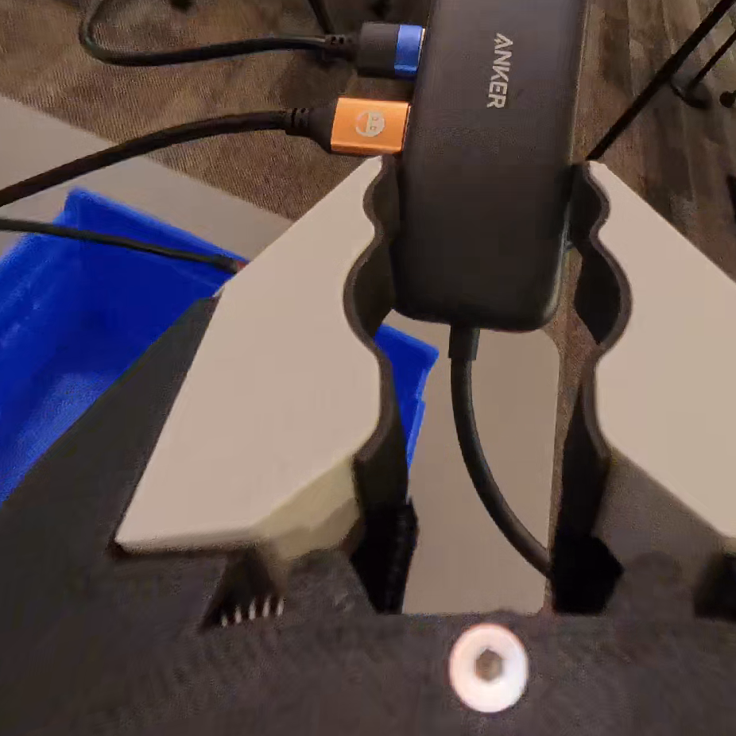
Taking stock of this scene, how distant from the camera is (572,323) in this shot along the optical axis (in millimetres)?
1496

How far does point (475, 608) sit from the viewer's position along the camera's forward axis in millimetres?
427

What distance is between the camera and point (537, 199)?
0.438ft

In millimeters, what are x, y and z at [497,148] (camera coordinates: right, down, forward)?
(30, -50, 133)

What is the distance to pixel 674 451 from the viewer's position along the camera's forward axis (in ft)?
0.229

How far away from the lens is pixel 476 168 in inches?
5.31

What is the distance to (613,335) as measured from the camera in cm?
8.5

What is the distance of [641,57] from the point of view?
8.098 ft

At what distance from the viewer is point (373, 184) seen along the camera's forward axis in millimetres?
118

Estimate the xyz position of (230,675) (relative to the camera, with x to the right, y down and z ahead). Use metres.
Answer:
(-0.009, 0.022, 0.058)

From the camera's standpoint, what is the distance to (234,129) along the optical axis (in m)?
0.162
